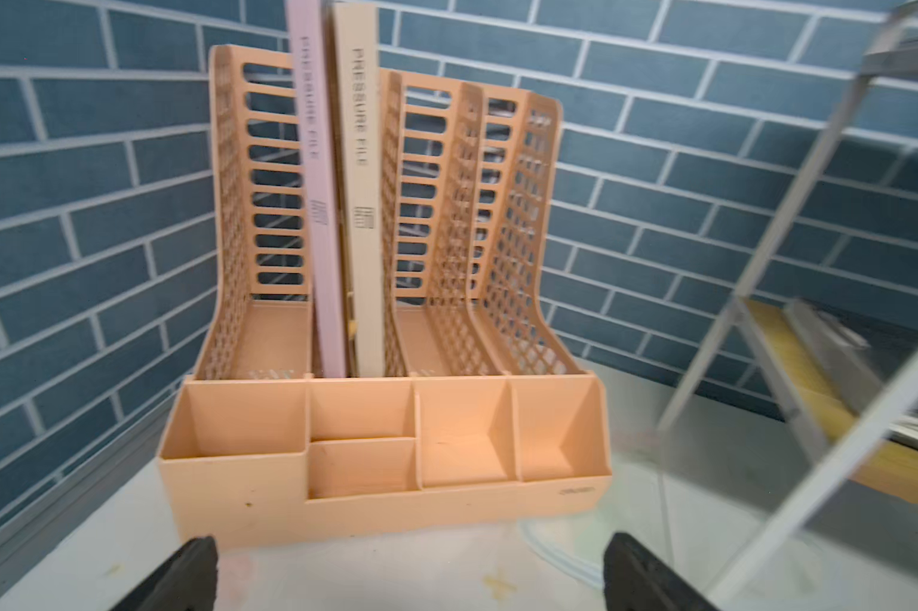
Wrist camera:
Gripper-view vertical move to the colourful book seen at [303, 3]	up
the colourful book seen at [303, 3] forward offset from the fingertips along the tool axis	18 cm
